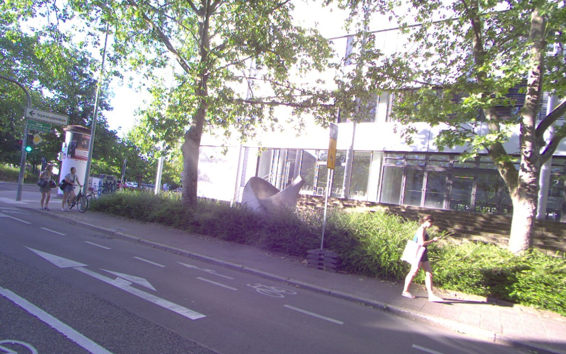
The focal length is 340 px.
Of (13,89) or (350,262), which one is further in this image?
(13,89)

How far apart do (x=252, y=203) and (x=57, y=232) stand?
5.67 meters

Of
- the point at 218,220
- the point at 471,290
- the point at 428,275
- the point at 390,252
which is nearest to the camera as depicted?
the point at 428,275

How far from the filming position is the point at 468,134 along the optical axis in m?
7.83

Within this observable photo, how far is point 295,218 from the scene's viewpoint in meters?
9.50

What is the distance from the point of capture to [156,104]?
16.7m

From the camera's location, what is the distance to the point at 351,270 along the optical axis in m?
8.30

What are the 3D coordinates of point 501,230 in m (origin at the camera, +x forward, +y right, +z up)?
(13.60, 8.55, -2.03)

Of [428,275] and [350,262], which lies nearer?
[428,275]

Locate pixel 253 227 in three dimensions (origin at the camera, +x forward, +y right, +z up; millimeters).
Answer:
(10192, -903, -1480)

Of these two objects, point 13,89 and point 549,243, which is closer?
point 549,243

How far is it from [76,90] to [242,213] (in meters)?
36.6

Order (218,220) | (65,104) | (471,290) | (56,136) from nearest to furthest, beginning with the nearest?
(471,290) → (218,220) → (65,104) → (56,136)

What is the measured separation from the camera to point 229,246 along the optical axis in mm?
10112

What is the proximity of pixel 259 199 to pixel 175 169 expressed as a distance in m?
49.6

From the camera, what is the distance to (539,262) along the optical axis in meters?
7.03

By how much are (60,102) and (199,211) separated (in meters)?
35.1

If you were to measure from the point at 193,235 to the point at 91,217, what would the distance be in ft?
15.6

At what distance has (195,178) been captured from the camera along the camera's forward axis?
12448 millimetres

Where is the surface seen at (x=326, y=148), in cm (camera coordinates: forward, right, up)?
(2331, 289, 186)

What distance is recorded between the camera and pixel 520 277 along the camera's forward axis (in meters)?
6.82

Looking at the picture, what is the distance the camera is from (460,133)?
8.25 metres

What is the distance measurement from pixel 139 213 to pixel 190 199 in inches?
87.0
